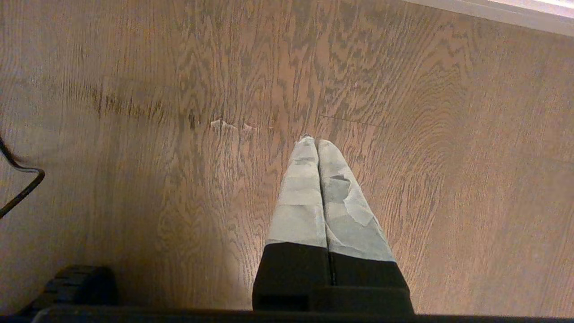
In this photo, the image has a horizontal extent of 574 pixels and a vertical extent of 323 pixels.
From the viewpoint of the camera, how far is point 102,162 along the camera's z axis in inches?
21.69

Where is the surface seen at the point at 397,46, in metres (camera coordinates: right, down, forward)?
(0.205, -0.219, 0.538)

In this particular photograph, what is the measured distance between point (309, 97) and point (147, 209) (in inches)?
15.24

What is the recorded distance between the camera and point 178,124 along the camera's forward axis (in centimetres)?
54.5

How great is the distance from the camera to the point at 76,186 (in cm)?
55.7

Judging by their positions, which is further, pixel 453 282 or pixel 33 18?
pixel 453 282

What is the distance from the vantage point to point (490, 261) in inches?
24.49

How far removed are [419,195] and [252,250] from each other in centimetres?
36.3

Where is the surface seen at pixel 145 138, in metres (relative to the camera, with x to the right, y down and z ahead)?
(-0.273, -0.048, 0.547)

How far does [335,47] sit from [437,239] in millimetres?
448

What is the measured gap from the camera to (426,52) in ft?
1.777

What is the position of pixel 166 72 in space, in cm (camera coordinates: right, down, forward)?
(-22.6, -16.8, 52.9)

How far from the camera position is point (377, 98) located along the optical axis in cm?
55.3

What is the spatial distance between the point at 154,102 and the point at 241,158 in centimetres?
19.2

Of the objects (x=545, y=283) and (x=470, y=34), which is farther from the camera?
(x=545, y=283)

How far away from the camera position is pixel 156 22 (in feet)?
1.685

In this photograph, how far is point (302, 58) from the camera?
0.535m

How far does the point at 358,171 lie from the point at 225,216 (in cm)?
28.2

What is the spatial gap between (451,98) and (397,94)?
10.9cm

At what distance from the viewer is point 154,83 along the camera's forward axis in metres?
0.531

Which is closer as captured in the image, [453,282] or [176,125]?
[176,125]
